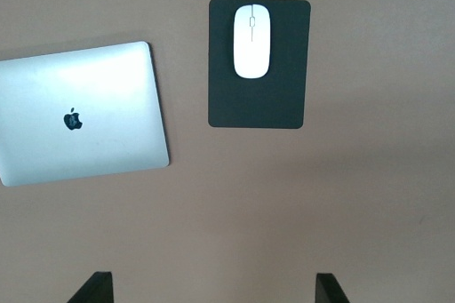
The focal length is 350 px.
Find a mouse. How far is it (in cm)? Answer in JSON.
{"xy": [251, 28], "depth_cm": 54.1}
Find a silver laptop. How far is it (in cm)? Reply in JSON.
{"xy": [67, 115], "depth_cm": 58.4}
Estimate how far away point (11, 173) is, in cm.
61.3
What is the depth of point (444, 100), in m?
0.594
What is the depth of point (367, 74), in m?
0.582
